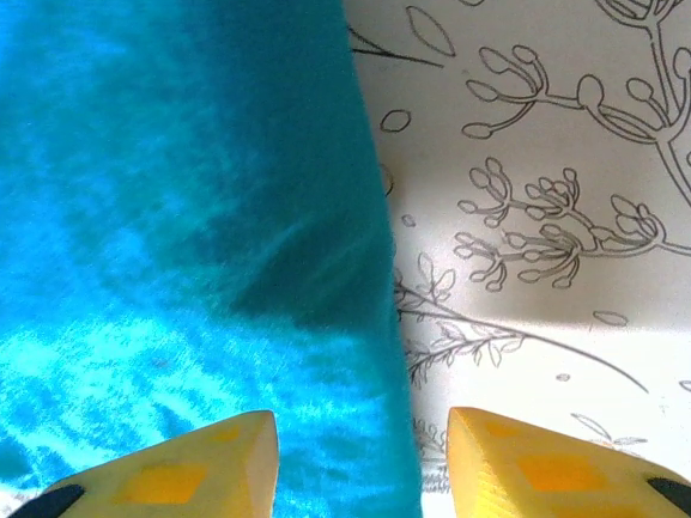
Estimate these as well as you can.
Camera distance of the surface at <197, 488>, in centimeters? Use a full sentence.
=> Measured from the camera, the surface at <197, 488> is 6.5 centimetres away.
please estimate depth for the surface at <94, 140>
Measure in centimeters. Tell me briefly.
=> The surface at <94, 140> sits 9.4 centimetres from the camera.
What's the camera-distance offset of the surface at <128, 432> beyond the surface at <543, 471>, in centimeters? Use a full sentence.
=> The distance from the camera to the surface at <128, 432> exceeds that to the surface at <543, 471> by 7.0 centimetres.
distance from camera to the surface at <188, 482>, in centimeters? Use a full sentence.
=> The distance from the camera to the surface at <188, 482> is 7.1 centimetres.
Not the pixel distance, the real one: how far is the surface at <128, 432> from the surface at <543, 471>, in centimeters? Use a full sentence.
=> The straight-line distance between the surface at <128, 432> and the surface at <543, 471> is 12.0 centimetres.
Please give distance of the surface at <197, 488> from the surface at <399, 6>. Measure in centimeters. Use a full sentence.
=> The surface at <197, 488> and the surface at <399, 6> are 8.4 centimetres apart.
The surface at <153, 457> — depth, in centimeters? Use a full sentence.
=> In this image, the depth of the surface at <153, 457> is roughly 7.3 centimetres.
